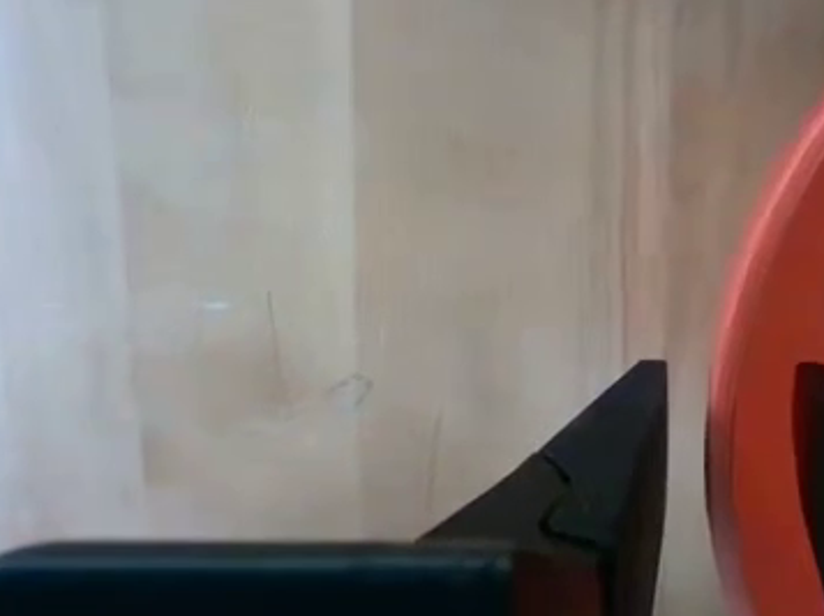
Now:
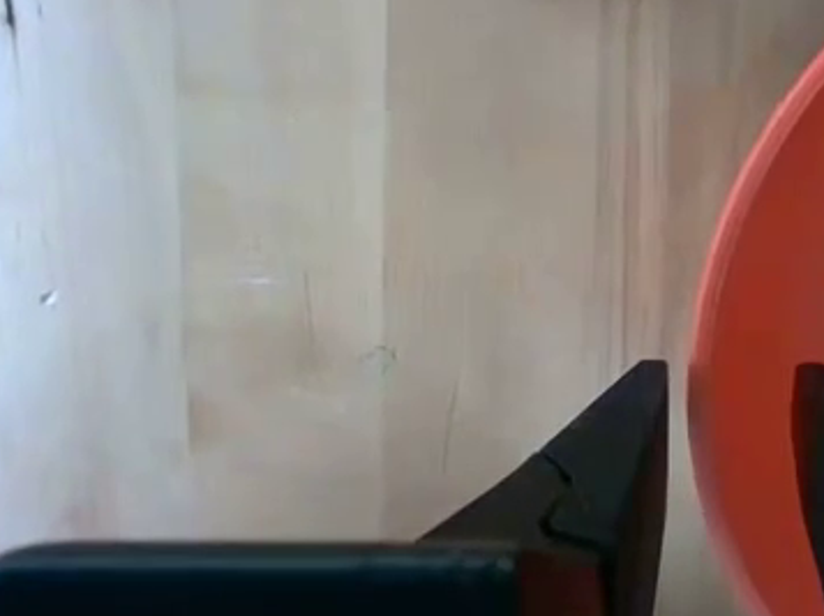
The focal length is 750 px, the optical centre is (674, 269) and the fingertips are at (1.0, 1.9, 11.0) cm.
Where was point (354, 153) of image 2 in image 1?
[319, 164]
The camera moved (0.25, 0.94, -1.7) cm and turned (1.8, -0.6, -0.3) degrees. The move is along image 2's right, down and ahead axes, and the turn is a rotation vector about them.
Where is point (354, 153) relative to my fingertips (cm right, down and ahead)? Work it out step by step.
Same point in image 1: (319, 164)
Lens distortion: small
Without the rotation = (319, 164) rotated by (-1.8, 0.6, 0.3) degrees = (330, 187)
Disparity in y = 187 - 153 = 34 px
Pixels from centre = 187 - 269 = -82 px
Depth = (focal length · move down - pixels from centre · move ahead) / disparity = (750 · 0.94 - (-82) · (-1.7)) / 34 = (705 - 139.4) / 34 = 565.6 / 34 = 16.6 cm
Right of the camera = (x - centre x) · depth / focal length = (354 - 674) · 16.6 / 750 = -7.1 cm
Down from the camera = (y - centre y) · depth / focal length = (153 - 269) · 16.6 / 750 = -2.6 cm
Offset = (right, down, depth) - fingertips = (-7.1, -2.6, 16.6) - (1.0, 1.9, 11.0) = (-8.1, -4.5, 5.6) cm
Between the fingers? no
